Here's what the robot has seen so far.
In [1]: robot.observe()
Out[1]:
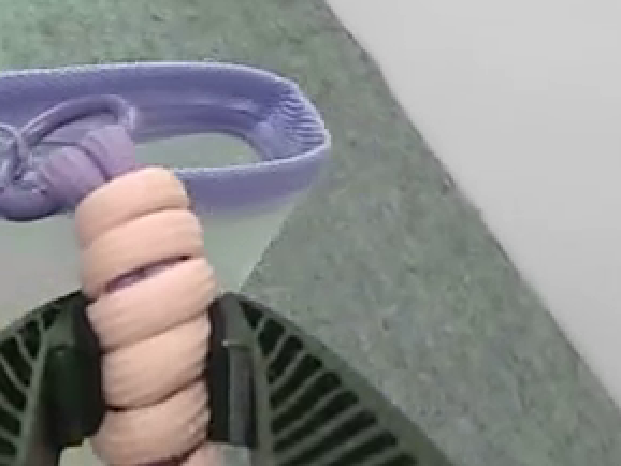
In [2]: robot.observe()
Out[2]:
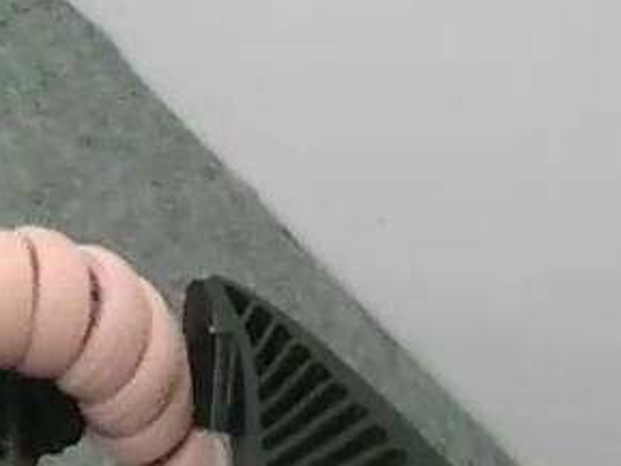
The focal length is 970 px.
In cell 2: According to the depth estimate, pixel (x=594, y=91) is 346 mm from the camera.
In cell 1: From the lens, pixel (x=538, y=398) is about 503 mm away.
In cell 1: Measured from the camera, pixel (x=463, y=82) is 541 mm away.
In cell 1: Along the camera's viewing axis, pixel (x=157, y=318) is 112 mm out.
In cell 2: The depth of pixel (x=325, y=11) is 379 mm.
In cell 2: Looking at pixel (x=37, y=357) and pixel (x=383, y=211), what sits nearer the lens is pixel (x=37, y=357).
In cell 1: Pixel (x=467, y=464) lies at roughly 458 mm from the camera.
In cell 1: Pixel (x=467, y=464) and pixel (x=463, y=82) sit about 205 mm from each other.
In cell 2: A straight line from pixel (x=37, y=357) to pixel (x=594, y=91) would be 280 mm long.
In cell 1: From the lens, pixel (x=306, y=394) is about 104 mm away.
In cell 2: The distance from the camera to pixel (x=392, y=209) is 408 mm.
